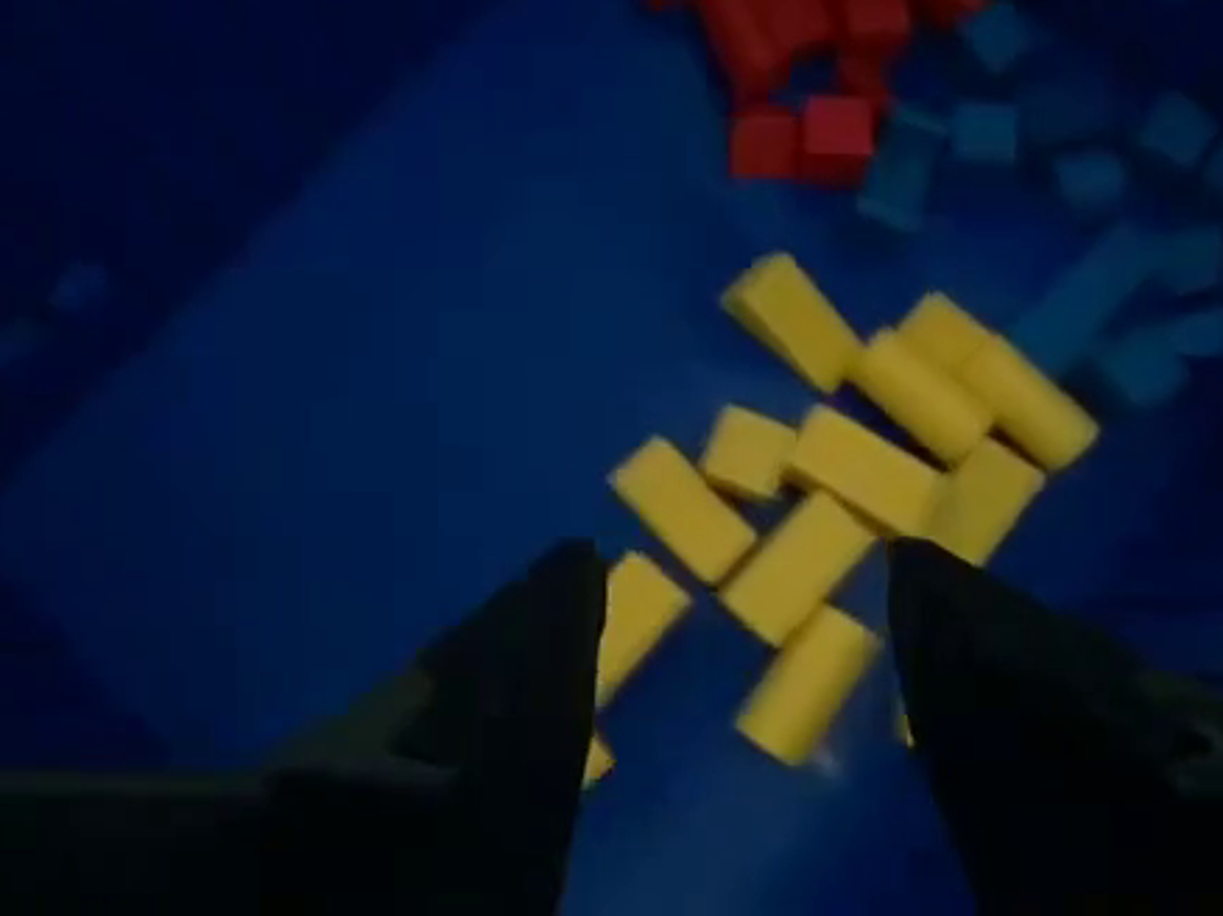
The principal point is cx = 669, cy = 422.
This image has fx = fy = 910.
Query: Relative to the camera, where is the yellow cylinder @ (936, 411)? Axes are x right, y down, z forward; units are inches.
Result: [4.5, -0.1, 15.2]
